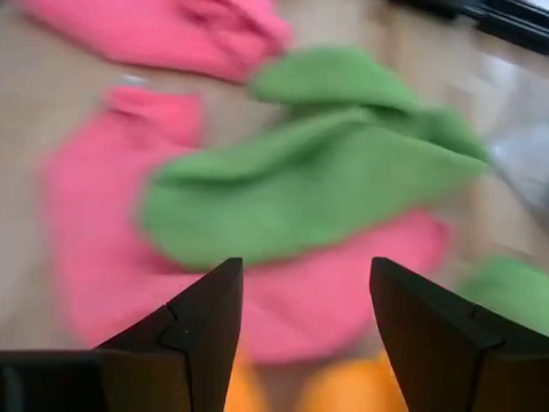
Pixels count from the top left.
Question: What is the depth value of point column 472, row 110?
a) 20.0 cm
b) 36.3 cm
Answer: b)

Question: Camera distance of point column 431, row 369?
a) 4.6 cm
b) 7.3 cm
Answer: b)

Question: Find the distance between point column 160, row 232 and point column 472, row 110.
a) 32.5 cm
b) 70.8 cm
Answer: a)

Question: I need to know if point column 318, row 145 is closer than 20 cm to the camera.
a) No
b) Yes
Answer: a)

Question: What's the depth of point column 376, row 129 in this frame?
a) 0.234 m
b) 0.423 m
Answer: a)

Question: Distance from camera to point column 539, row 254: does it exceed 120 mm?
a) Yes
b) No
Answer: a)

